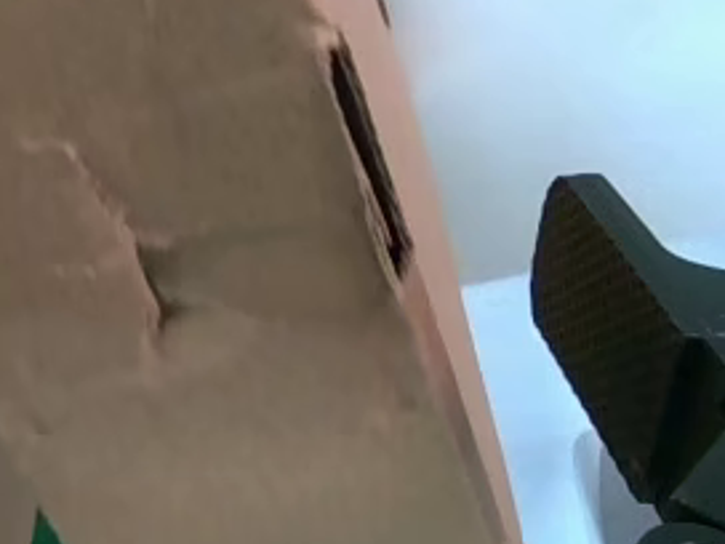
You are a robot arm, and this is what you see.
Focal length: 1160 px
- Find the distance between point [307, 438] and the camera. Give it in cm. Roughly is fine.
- around 14 cm
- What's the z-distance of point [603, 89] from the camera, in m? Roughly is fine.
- around 0.39 m
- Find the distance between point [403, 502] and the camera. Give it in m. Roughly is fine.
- around 0.15 m
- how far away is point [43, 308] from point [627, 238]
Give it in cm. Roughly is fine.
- around 7 cm
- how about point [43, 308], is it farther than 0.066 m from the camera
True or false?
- true
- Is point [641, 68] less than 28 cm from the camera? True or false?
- false
